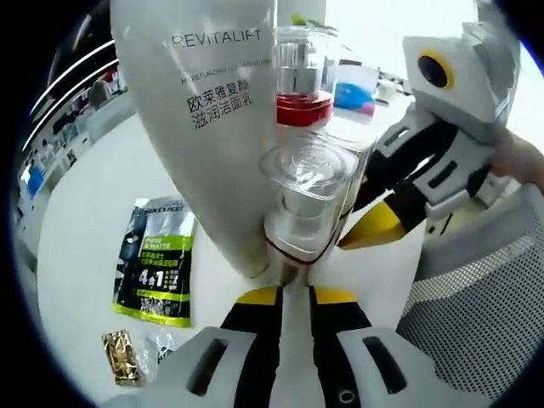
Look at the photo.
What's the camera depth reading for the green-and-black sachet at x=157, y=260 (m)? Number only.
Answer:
0.145
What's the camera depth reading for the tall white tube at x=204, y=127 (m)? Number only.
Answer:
0.039
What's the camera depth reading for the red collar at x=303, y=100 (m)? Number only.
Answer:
0.071
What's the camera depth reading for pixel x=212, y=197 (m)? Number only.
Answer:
0.056
